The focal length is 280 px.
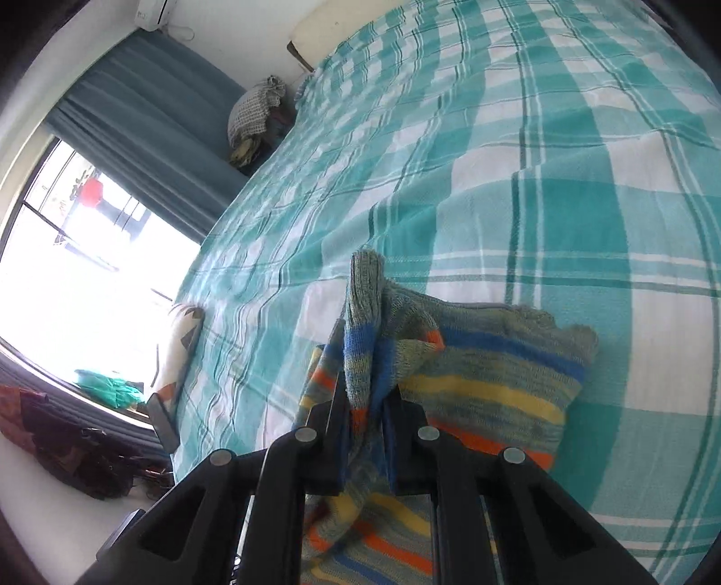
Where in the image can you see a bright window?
(67, 271)

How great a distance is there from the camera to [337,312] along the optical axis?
11.79 inches

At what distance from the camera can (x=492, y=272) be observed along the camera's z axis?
196mm

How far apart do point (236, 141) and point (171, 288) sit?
1321 millimetres

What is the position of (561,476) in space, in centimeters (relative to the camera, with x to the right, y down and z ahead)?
(11.2, 9.5, 10.7)

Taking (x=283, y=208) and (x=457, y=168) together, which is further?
(x=283, y=208)

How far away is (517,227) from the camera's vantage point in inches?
7.54

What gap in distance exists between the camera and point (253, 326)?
0.410 m

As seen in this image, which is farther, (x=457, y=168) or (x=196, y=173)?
(x=196, y=173)

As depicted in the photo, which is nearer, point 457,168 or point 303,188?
point 457,168

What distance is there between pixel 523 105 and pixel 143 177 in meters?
2.118

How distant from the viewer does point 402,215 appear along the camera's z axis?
0.284 meters

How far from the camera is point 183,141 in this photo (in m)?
1.366

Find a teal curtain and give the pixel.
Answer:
[149, 125]

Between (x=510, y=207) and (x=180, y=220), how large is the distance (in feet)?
6.870

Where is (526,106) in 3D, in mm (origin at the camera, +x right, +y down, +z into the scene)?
(219, -275, 254)

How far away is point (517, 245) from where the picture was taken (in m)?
0.187

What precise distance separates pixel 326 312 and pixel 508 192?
224mm

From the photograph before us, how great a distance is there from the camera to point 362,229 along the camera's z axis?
0.320 metres
